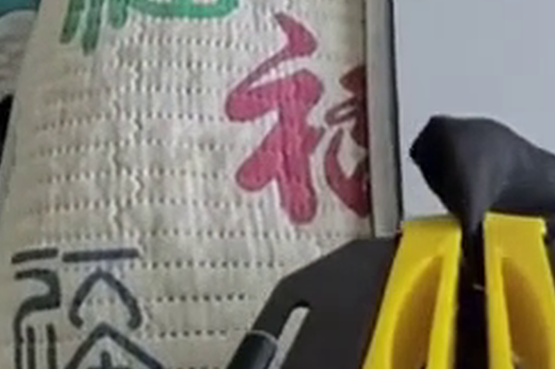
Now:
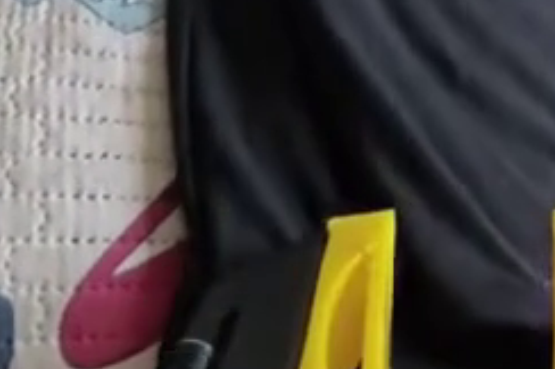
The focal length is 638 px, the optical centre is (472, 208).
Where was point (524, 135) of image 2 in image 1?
out of view
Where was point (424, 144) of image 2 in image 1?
out of view
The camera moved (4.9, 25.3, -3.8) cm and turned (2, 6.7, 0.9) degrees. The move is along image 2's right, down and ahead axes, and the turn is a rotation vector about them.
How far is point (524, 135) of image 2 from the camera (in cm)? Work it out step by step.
Match in image 1: out of view, so can't triangulate
Estimated depth: about 27.7 cm
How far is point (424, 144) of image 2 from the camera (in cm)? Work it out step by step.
Match in image 1: out of view, so can't triangulate
Estimated depth: about 23.6 cm
